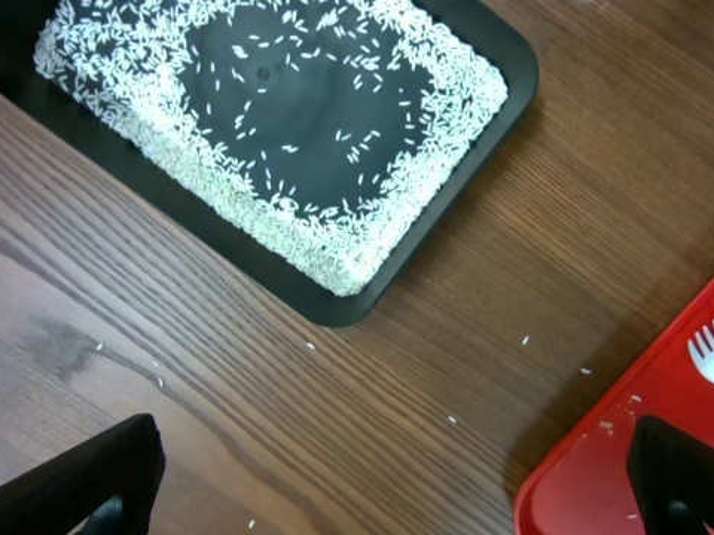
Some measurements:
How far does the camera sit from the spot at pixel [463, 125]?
27.8 centimeters, roughly.

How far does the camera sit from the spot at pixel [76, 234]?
33.2 centimeters, roughly.

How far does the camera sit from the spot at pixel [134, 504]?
9.0 centimeters, roughly.

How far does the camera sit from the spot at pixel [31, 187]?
33.0 centimeters, roughly.

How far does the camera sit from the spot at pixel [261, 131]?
29.7 centimeters, roughly.

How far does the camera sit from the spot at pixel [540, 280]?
29.2 centimeters, roughly.

